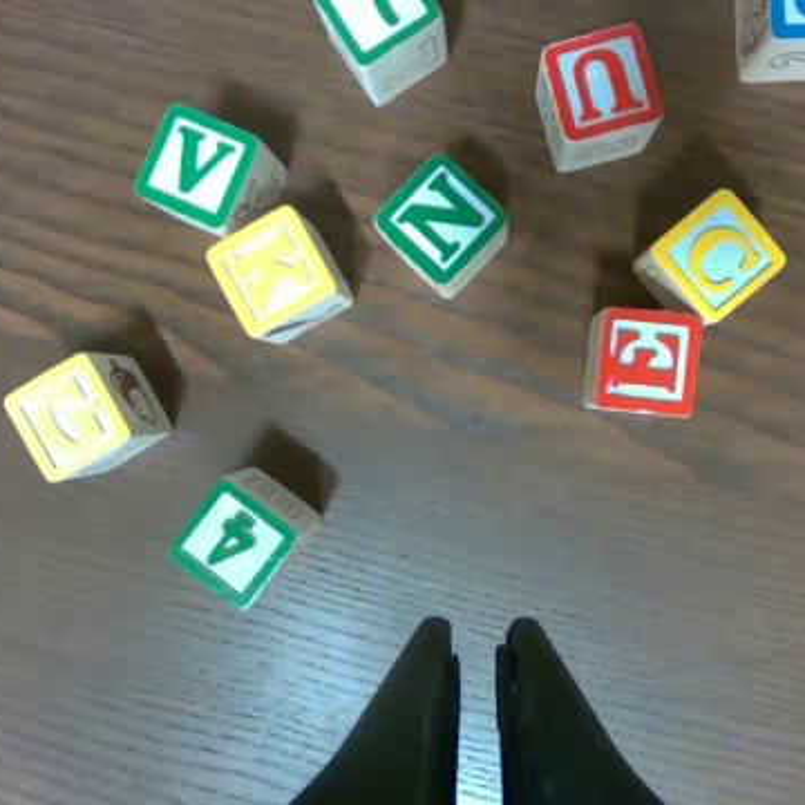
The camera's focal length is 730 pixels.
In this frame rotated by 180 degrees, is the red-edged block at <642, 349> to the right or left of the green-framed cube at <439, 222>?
Left
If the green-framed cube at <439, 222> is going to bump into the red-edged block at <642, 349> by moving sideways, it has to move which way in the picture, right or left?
Right
